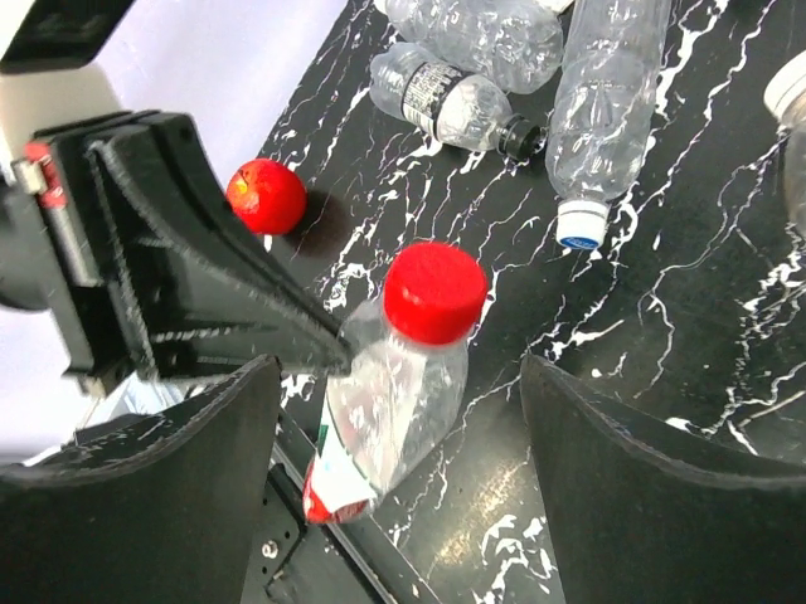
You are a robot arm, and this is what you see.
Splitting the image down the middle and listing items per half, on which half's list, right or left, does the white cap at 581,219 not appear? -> left
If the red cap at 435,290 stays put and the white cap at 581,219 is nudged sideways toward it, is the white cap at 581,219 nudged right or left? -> left
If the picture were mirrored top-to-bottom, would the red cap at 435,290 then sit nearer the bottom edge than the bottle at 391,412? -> yes
